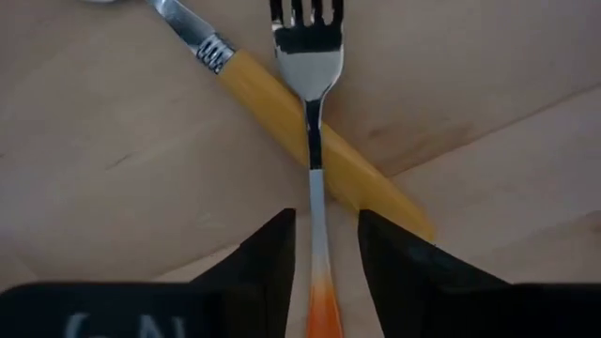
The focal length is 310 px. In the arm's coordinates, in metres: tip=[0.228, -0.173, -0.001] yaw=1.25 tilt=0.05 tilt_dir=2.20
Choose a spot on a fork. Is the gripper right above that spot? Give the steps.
Fork: pixel (312, 141)
Where the gripper would land: (330, 224)
Error right in the picture ≈ -0.006 m
Error up in the picture ≈ 0.030 m
Picture right, in the arm's axes = (cos(yaw), sin(yaw)) = (cos(1.25), sin(1.25)) = (0.315, 0.949)
Picture up, in the arm's axes = (-sin(yaw), cos(yaw)) = (-0.949, 0.315)
Move = error right * picture right + error up * picture up = -0.006 * (0.315, 0.949) + 0.030 * (-0.949, 0.315) = (-0.030, 0.004) m
Target = tip + move = (0.228, -0.173) + (-0.030, 0.004) = (0.198, -0.169) m
Length of the move = sqrt((-0.030)^2 + 0.004^2) = 0.030 m
Lined up (within 0.02 m)? 0.030 >= 0.02, so no
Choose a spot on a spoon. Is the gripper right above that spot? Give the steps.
Spoon: pixel (281, 103)
Where the gripper would land: (330, 224)
Error right in the picture ≈ -0.016 m
Error up in the picture ≈ 0.042 m
Picture right, in the arm's axes = (cos(yaw), sin(yaw)) = (cos(1.25), sin(1.25)) = (0.315, 0.949)
Picture up, in the arm's axes = (-sin(yaw), cos(yaw)) = (-0.949, 0.315)
Move = error right * picture right + error up * picture up = -0.016 * (0.315, 0.949) + 0.042 * (-0.949, 0.315) = (-0.045, -0.002) m
Target = tip + move = (0.228, -0.173) + (-0.045, -0.002) = (0.183, -0.175) m
Length of the move = sqrt((-0.045)^2 + (-0.002)^2) = 0.045 m
Lined up (within 0.02 m)? 0.045 >= 0.02, so no
